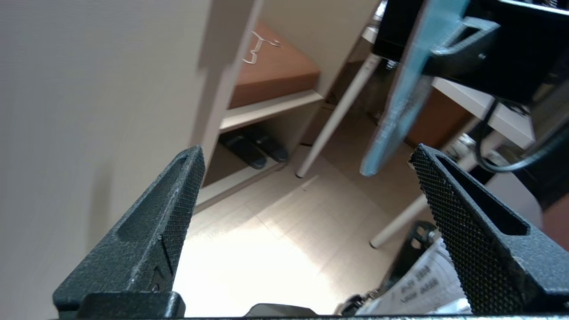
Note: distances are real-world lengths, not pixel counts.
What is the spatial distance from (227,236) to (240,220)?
86mm

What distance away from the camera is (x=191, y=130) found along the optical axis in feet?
1.677

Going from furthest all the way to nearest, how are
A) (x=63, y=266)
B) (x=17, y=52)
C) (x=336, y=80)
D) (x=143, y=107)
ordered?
(x=336, y=80) > (x=63, y=266) > (x=143, y=107) > (x=17, y=52)

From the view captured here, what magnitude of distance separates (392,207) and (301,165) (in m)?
0.600

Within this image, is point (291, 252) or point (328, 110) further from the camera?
point (328, 110)

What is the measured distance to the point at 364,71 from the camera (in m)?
1.038

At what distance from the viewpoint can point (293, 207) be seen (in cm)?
126.2

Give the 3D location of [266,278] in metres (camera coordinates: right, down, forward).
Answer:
(-0.064, 0.387, 1.007)

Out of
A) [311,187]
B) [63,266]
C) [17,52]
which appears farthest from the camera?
[311,187]

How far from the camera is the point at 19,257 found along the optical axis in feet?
1.328

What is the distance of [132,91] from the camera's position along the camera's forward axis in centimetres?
36.4

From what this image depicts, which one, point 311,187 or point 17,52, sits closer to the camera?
point 17,52

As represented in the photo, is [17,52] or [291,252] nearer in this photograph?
[17,52]

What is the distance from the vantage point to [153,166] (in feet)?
1.642

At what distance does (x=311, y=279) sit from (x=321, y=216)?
302mm

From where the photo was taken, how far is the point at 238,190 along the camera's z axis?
3.902 feet

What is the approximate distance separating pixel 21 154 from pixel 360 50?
41.29 inches

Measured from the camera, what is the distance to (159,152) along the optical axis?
1.598 feet

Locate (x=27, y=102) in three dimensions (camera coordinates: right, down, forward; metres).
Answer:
(-0.253, -0.064, 0.281)

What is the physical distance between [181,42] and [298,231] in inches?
37.34

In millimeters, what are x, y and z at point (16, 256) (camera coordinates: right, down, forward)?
(-374, 124, 401)

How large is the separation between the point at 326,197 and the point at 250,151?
16.93 inches

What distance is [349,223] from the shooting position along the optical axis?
135.5 cm
